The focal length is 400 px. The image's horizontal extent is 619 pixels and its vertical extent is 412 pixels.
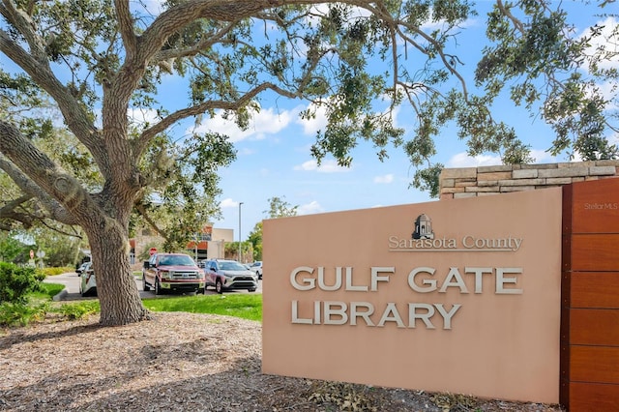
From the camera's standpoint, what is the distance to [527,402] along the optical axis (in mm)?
3982

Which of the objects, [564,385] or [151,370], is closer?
[564,385]

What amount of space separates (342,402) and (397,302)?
1213 millimetres

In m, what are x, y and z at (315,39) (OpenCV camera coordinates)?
(0.14, -3.60, 8.65)

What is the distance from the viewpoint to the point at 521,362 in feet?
13.1

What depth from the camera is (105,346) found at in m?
6.36

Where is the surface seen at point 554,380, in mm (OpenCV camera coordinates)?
(2406, 1713, 3938)

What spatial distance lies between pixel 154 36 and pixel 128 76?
0.94m

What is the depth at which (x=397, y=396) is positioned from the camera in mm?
4398

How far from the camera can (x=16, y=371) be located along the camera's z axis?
5527mm

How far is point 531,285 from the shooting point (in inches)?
157

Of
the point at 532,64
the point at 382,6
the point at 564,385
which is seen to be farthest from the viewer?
the point at 382,6

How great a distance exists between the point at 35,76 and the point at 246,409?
729 cm

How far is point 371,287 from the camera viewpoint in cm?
431

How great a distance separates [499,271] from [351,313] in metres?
1.58

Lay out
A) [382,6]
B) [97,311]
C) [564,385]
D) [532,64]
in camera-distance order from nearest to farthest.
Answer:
[564,385] → [532,64] → [382,6] → [97,311]

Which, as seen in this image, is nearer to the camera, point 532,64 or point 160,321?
point 532,64

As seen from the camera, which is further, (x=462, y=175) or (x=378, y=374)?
(x=462, y=175)

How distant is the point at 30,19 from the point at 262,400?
9.09m

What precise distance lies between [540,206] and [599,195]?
1.63 feet

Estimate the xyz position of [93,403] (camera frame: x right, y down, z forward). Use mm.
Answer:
(-2378, 2176, 4414)

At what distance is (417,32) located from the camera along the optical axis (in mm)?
8008

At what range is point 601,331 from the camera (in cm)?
382
